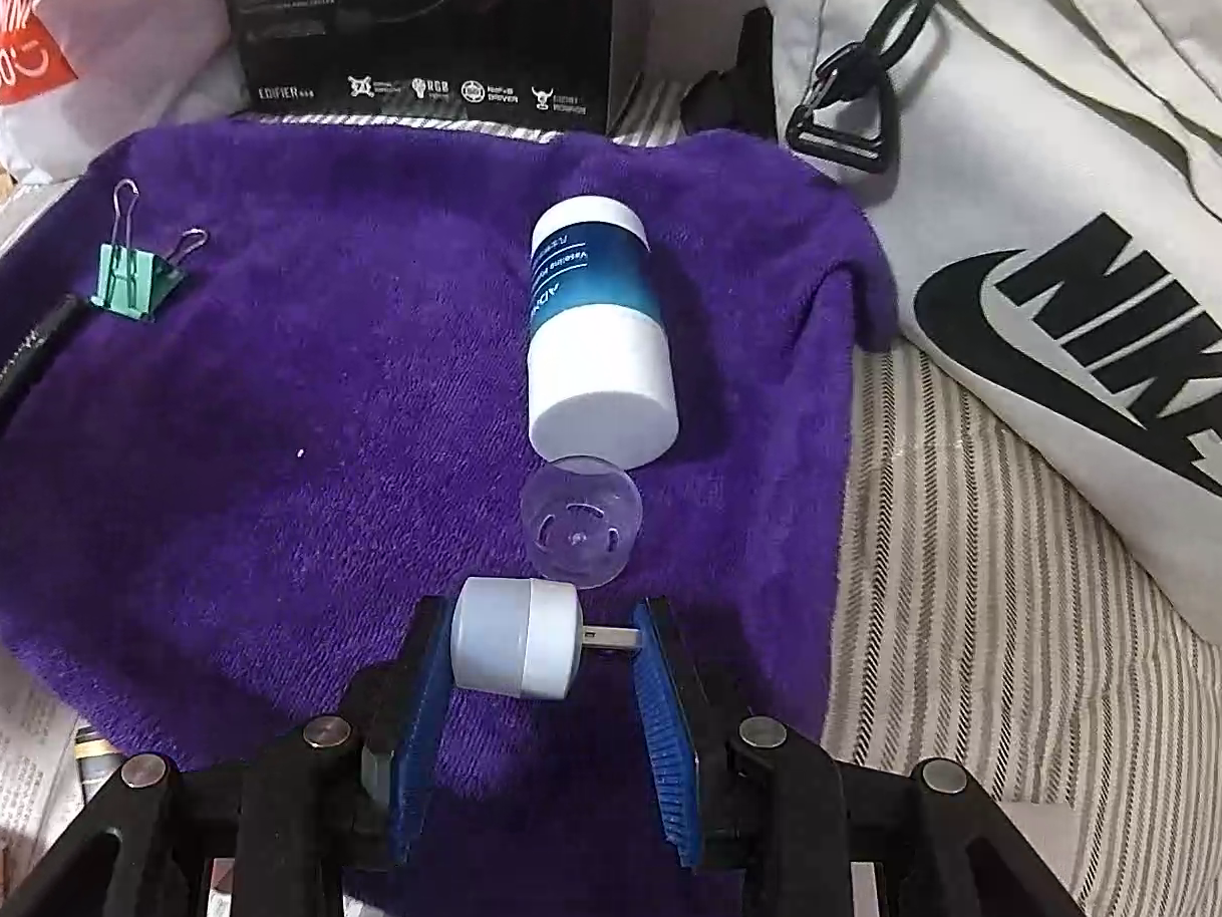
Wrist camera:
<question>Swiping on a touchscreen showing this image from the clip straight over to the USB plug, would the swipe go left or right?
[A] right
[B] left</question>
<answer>[A]</answer>
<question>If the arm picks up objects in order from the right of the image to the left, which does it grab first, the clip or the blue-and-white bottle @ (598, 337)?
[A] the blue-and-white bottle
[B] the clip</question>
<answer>[A]</answer>
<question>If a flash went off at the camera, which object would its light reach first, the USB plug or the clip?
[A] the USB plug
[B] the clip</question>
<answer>[A]</answer>
